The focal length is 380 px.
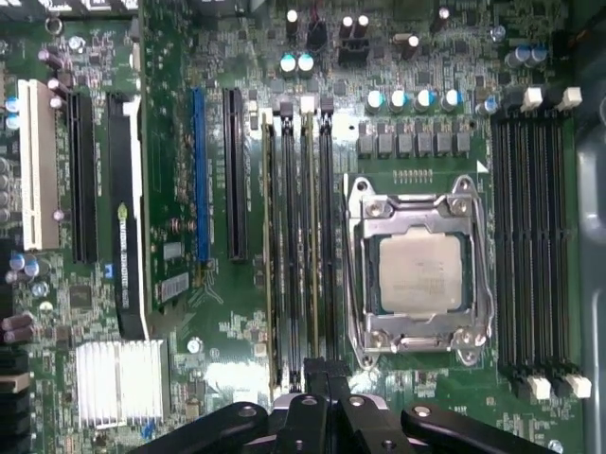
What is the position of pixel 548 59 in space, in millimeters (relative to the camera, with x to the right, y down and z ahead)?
(137, -96, 205)

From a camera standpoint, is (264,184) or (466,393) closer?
(264,184)

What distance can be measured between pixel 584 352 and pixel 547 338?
0.075 feet

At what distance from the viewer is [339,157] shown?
0.667 ft

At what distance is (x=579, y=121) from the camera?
0.203 meters

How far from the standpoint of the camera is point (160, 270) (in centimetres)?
14.1

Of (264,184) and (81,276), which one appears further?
(81,276)

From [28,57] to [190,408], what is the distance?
0.689ft

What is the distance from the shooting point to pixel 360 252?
20.0 centimetres

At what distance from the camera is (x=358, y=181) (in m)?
0.202

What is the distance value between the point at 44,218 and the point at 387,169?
0.181 metres

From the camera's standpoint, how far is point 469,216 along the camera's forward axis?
0.199m

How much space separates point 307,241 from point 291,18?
0.116 meters

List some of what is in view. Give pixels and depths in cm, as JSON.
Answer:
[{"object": "square silver processor", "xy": [421, 272], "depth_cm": 19.7}]

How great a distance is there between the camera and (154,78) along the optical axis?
0.140 meters

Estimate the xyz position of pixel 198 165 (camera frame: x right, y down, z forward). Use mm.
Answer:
(-54, -35, 195)

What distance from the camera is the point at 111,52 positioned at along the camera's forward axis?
0.664 feet
